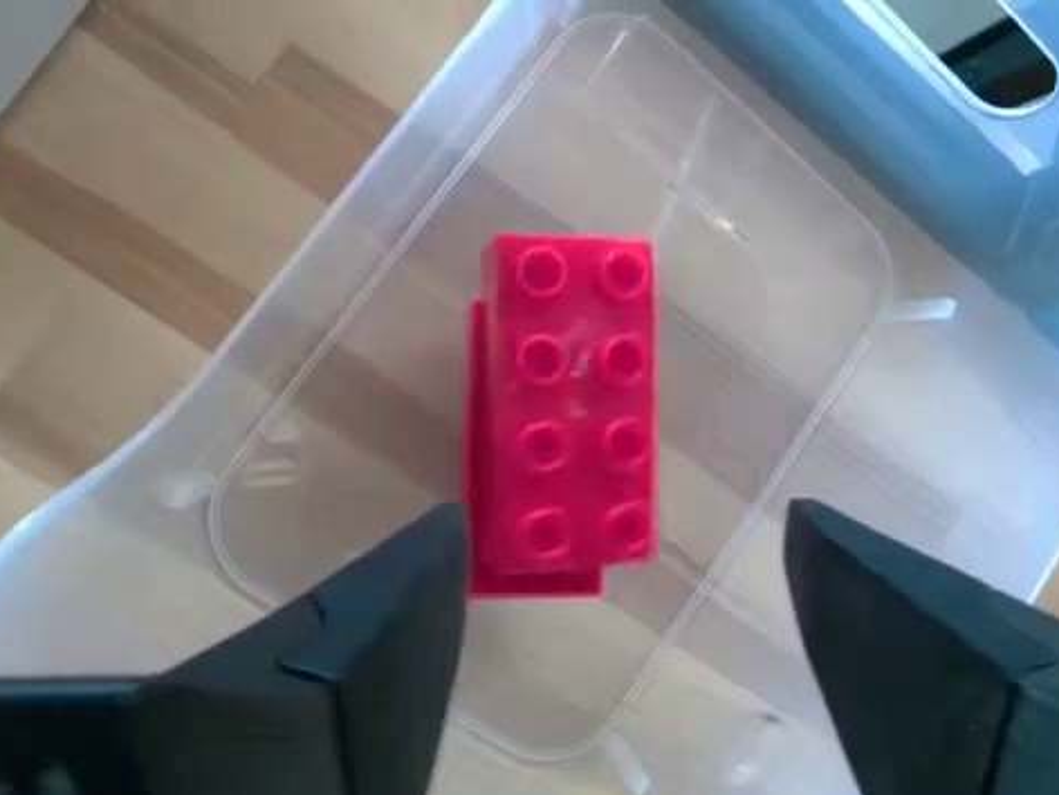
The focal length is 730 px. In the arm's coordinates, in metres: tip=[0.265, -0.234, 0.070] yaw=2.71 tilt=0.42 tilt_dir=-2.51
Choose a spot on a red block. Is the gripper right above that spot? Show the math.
Red block: pixel (557, 416)
Going straight down, the gripper lands at: (607, 514)
Gap right in the image ~ -0.009 m
Gap up in the image ~ 0.017 m
Image right, in the arm's axes = (cos(yaw), sin(yaw)) = (cos(2.71), sin(2.71)) = (-0.908, 0.418)
Image up, in the arm's axes = (-sin(yaw), cos(yaw)) = (-0.418, -0.908)
Move = gap right * image right + gap up * image up = -0.009 * (-0.908, 0.418) + 0.017 * (-0.418, -0.908) = (0.001, -0.019) m
Target = tip + move = (0.265, -0.234) + (0.001, -0.019) = (0.266, -0.253) m
Distance to move = sqrt(0.001**2 + (-0.019)**2) = 0.019 m
Lined up (within 0.02 m)? 0.019 < 0.02, so yes
